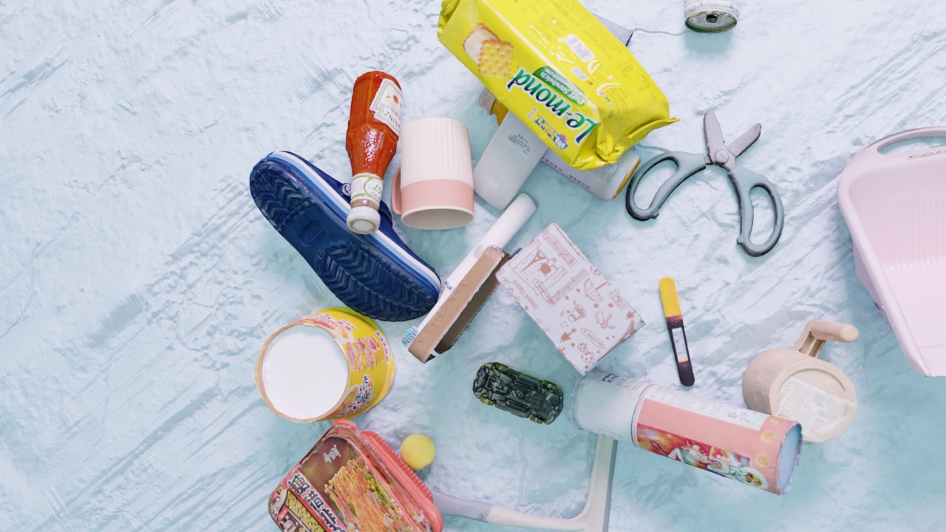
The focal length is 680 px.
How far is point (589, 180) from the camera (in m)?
0.721
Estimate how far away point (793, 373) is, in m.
0.642
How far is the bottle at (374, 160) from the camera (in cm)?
75.3
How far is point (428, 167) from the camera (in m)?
0.735
